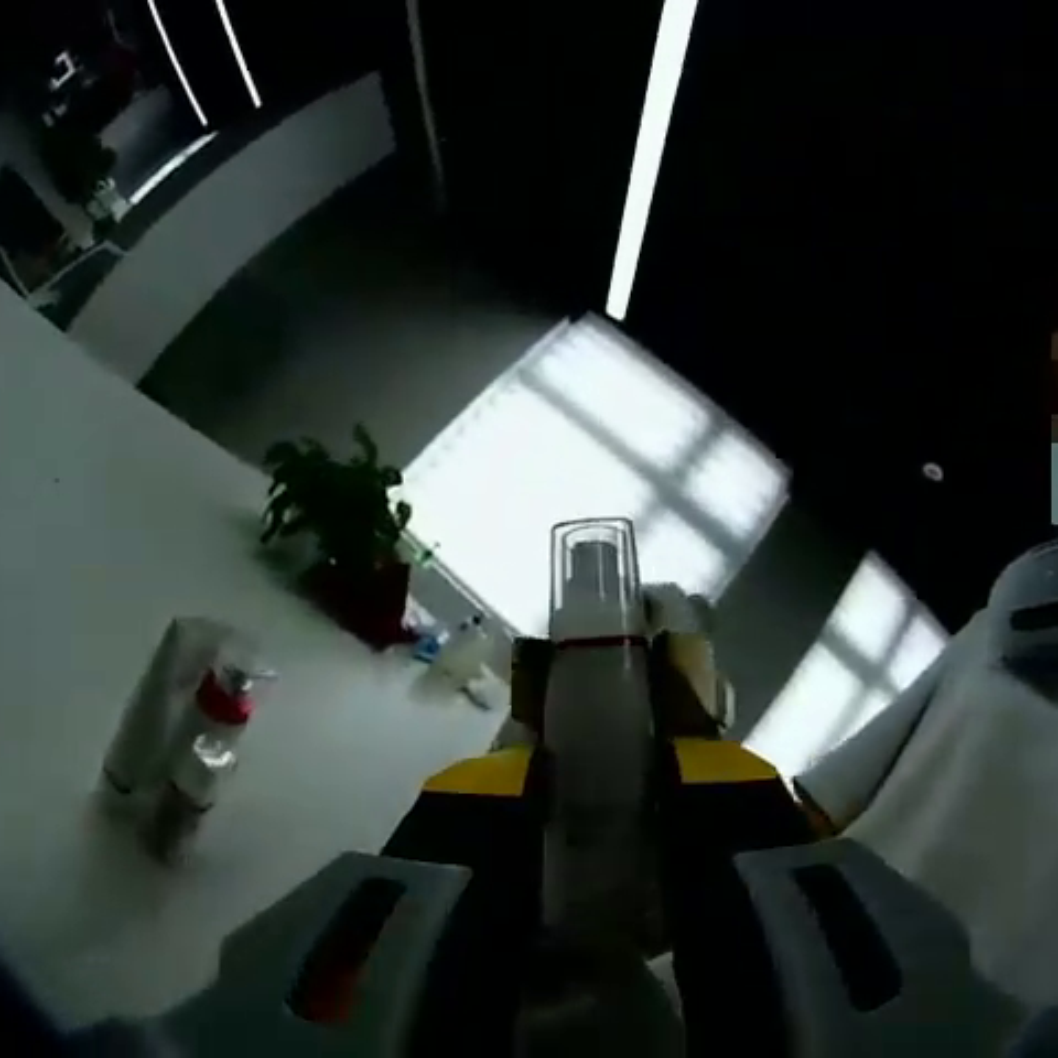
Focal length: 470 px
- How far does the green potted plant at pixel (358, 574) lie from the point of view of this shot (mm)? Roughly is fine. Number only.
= 988
